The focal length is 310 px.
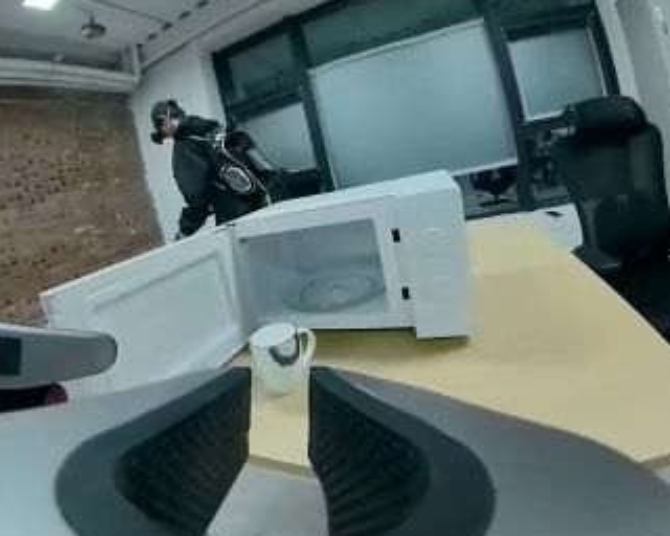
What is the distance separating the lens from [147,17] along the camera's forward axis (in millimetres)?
2014

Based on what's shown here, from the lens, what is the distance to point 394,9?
2.159m

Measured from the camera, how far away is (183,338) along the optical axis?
0.496 m

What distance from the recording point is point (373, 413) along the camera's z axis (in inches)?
3.32

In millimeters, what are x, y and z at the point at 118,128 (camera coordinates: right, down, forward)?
(-2299, -1460, 2685)

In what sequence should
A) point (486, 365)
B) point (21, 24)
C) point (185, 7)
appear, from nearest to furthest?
point (486, 365), point (21, 24), point (185, 7)

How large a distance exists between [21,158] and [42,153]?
0.678ft

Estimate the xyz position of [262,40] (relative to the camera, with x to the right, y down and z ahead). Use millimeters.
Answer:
(-643, -2182, 2523)

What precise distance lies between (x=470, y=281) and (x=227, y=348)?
44.3cm

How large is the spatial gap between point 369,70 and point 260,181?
1.607 metres

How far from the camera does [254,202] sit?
156.1 cm

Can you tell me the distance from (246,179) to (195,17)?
7.079 ft

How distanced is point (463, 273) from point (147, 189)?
11.749 feet

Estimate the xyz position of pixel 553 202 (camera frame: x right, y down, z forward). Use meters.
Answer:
(1.839, -0.495, 2.406)

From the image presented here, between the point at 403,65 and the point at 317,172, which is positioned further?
the point at 317,172

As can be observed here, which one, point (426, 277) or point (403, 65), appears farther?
point (403, 65)

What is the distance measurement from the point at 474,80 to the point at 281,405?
2.675 metres

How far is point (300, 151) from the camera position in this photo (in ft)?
9.297

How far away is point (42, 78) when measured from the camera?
5.628 ft

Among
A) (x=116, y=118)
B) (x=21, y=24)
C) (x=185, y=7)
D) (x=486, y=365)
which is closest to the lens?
(x=486, y=365)

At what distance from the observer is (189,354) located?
1.653ft

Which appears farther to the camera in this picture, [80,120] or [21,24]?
[80,120]

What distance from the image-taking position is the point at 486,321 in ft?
1.852
